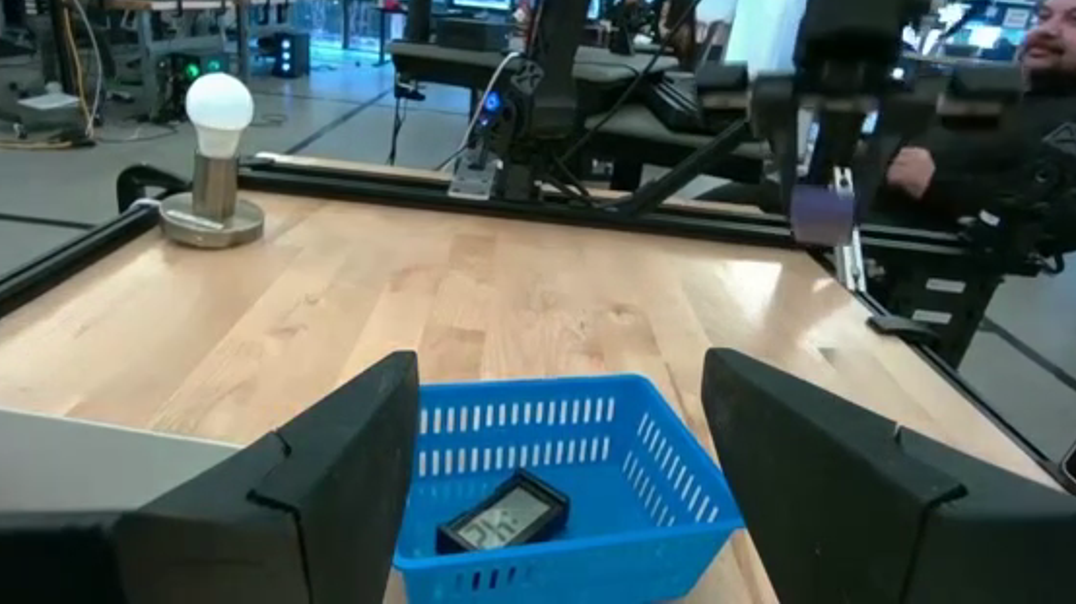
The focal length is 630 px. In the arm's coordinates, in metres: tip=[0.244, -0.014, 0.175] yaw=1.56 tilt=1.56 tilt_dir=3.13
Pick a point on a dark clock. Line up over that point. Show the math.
Dark clock: at (496, 525)
Where the gripper would land: below the picture
Error right in the picture ≈ 0.004 m
Error up in the picture ≈ 0.141 m
Picture right, in the arm's axes = (cos(yaw), sin(yaw)) = (cos(1.56), sin(1.56)) = (0.011, 1.000)
Picture up, in the arm's axes = (-sin(yaw), cos(yaw)) = (-1.000, 0.011)
Move = error right * picture right + error up * picture up = 0.004 * (0.011, 1.000) + 0.141 * (-1.000, 0.011) = (-0.141, 0.006) m
Target = tip + move = (0.244, -0.014) + (-0.141, 0.006) = (0.103, -0.008) m
Distance to move = sqrt((-0.141)^2 + 0.006^2) = 0.141 m
Lined up already (within 0.02 m)? 0.141 >= 0.02, so no
